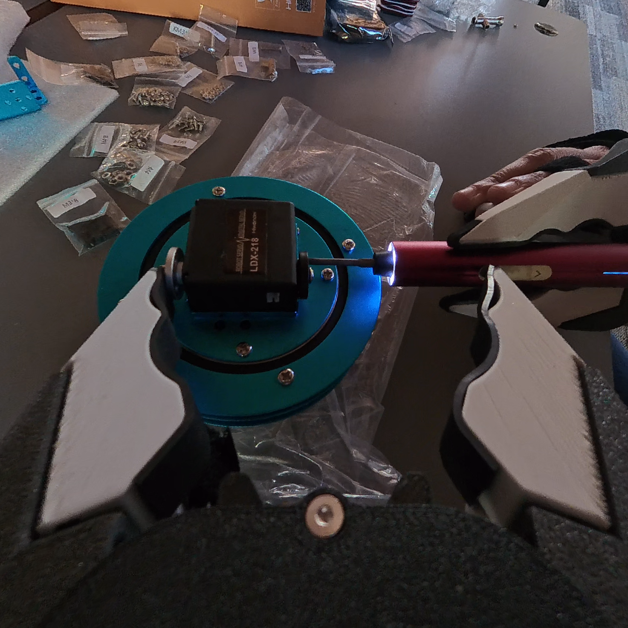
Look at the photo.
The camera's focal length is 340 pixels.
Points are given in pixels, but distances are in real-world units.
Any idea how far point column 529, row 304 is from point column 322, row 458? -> 0.137 m
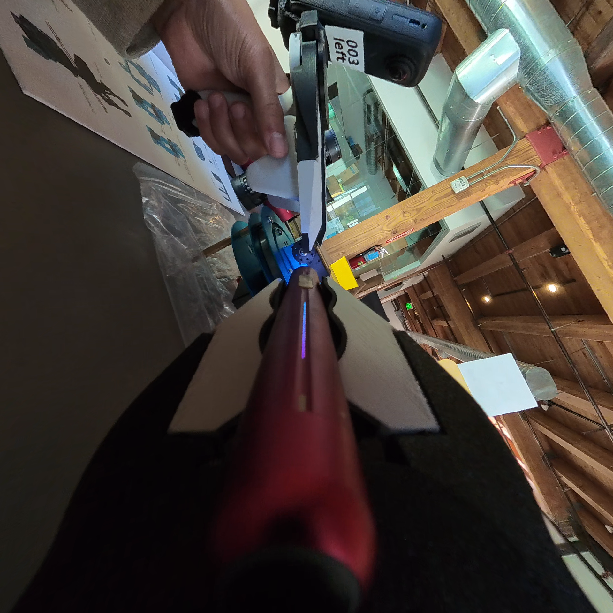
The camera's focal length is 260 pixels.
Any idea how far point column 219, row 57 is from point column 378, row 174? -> 5.114 m
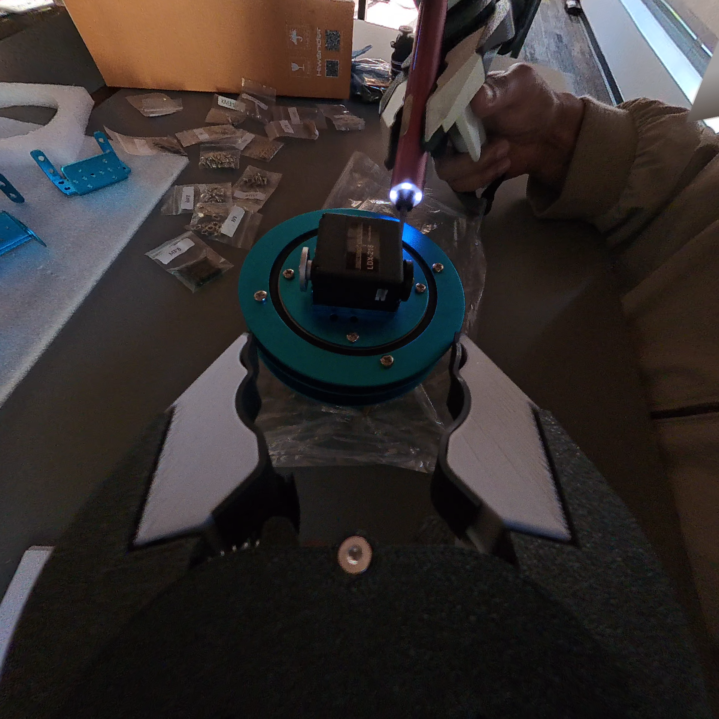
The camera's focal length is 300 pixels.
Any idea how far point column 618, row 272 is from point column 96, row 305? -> 0.482 m
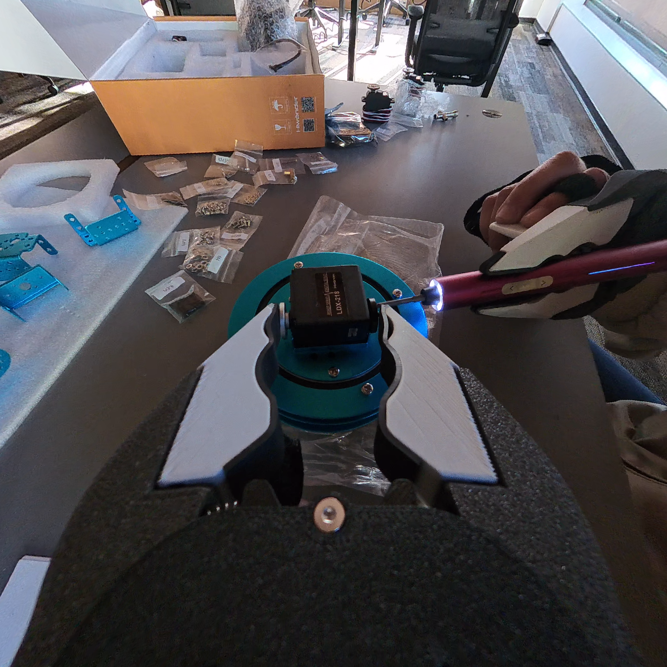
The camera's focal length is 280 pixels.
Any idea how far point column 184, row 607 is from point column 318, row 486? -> 0.161 m
